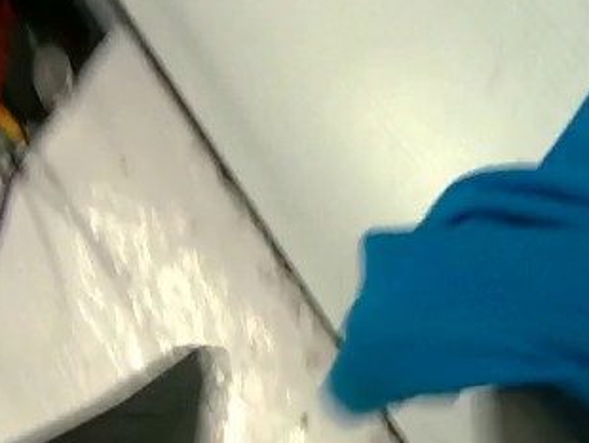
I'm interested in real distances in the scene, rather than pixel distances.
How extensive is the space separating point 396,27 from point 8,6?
230 mm

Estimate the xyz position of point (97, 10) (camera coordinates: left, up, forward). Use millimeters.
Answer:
(97, 105, 384)

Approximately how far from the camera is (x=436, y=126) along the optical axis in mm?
287

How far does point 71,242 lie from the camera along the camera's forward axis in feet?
1.335

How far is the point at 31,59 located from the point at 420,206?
237 millimetres

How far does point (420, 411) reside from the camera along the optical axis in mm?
296

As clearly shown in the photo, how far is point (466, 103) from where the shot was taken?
28.0cm

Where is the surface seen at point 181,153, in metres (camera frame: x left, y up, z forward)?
(0.053, 0.032, 0.360)

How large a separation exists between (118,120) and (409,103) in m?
0.159

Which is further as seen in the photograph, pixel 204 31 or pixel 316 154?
pixel 204 31

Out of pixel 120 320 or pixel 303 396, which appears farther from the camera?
pixel 120 320

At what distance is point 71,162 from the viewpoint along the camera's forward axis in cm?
40.4

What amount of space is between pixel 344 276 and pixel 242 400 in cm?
8.2

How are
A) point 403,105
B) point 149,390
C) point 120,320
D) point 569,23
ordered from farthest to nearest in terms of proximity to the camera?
point 120,320
point 403,105
point 569,23
point 149,390

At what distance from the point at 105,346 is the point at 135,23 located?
16.4cm

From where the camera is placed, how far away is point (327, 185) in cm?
31.6

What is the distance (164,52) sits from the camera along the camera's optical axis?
0.365 m

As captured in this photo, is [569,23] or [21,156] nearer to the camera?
[569,23]

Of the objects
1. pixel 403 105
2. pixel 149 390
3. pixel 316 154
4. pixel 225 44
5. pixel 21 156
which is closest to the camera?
pixel 149 390

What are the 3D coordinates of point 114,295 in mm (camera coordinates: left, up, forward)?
(91, -38, 390)

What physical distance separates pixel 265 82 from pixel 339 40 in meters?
0.040

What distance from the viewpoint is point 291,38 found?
32.3cm

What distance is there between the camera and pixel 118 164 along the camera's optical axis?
1.258ft
